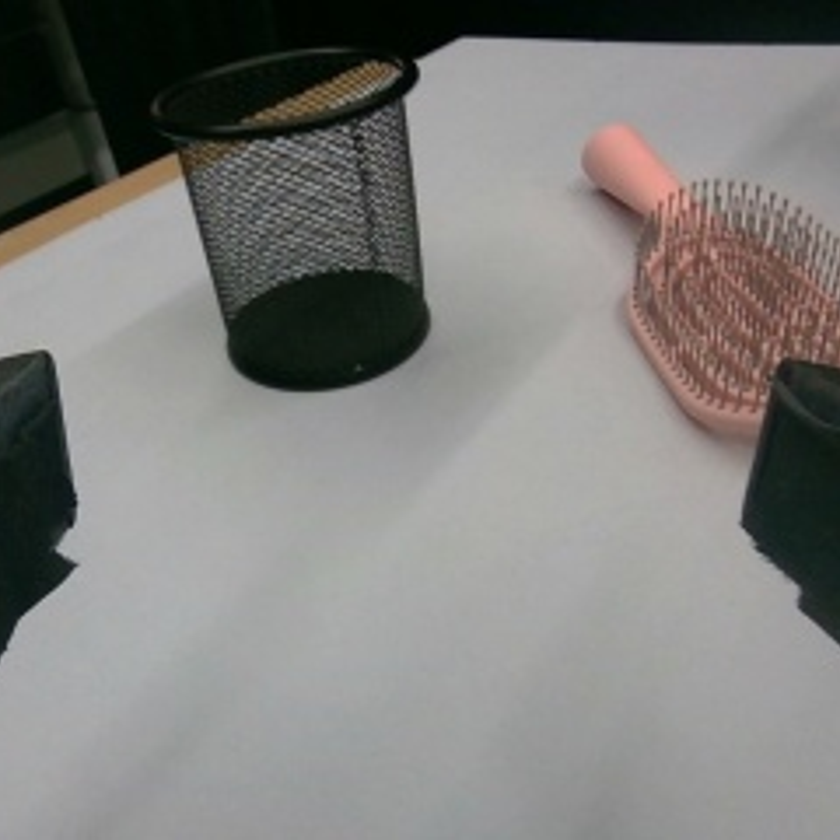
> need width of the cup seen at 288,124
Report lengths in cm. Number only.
7.3
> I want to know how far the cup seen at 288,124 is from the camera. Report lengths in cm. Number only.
22.0
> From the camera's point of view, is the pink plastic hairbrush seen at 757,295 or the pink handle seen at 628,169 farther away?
pink handle
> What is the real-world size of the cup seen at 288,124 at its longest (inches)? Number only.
4.9
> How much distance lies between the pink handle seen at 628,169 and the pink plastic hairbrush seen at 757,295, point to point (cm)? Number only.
10.3
